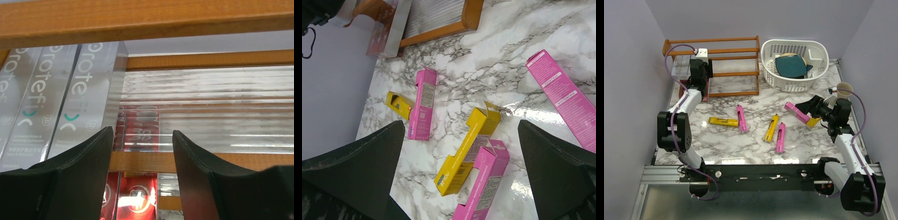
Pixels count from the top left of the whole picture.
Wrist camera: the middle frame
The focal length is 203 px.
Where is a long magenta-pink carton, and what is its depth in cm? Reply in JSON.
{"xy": [575, 109], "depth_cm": 21.8}
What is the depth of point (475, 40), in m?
0.416
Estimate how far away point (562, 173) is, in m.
0.079
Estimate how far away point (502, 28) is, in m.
0.370
